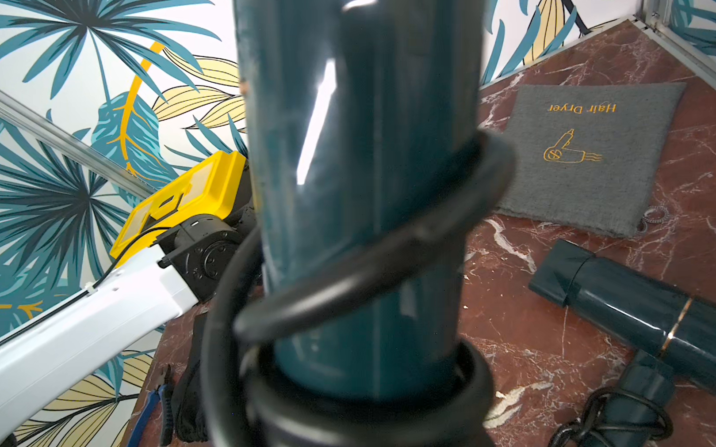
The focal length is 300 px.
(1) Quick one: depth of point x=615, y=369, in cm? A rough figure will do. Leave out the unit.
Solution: 29
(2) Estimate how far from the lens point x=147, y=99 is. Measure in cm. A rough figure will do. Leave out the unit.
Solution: 68
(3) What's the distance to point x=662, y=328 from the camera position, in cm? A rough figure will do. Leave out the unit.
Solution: 24
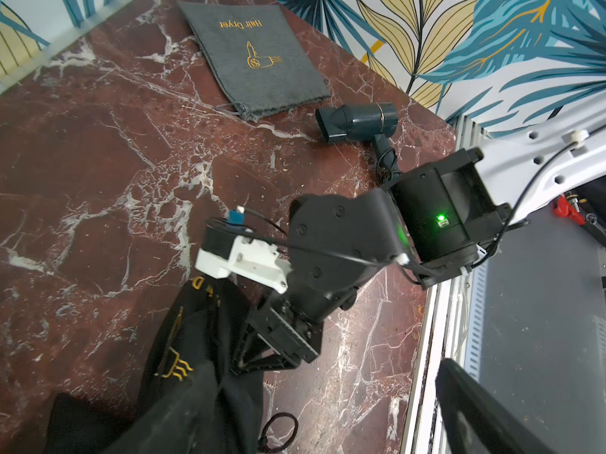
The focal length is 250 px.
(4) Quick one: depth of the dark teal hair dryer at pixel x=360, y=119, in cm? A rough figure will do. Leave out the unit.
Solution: 47
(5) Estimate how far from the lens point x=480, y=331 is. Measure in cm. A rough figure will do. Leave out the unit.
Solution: 47
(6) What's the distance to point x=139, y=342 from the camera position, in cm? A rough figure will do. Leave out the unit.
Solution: 33
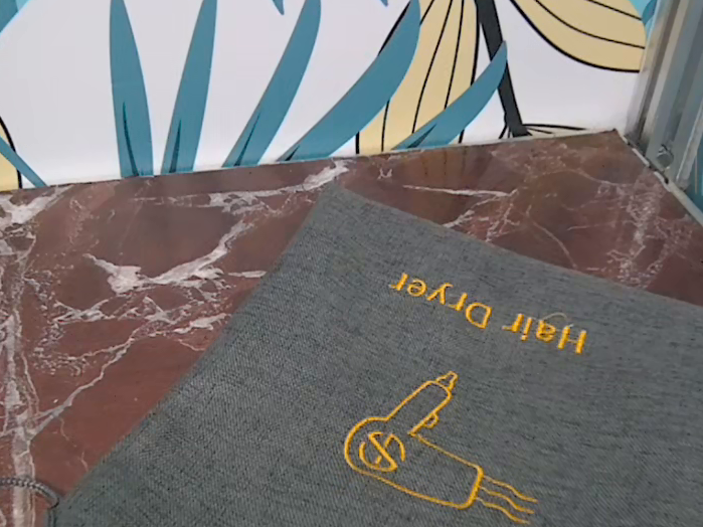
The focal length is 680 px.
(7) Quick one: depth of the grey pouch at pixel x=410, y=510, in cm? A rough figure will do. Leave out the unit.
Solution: 23
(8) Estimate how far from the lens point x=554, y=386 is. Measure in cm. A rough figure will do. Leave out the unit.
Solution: 28
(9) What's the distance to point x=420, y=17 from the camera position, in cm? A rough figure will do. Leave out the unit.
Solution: 44
